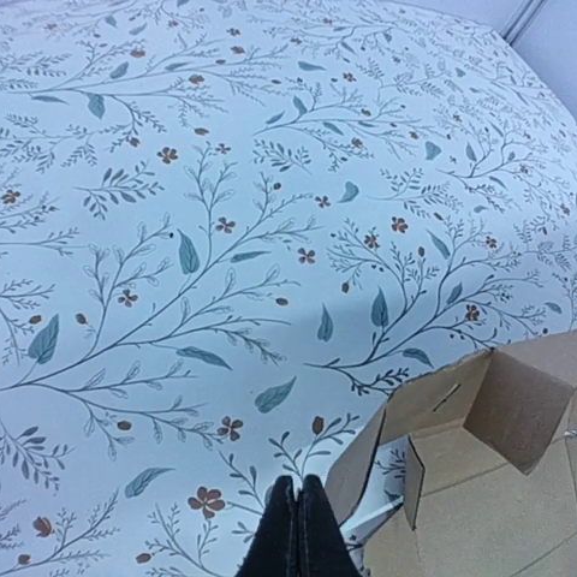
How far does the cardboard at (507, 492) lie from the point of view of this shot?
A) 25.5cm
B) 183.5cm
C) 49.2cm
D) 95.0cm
A) 25.5cm
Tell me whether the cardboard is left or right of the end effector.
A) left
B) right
B) right
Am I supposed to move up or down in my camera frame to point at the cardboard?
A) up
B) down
B) down
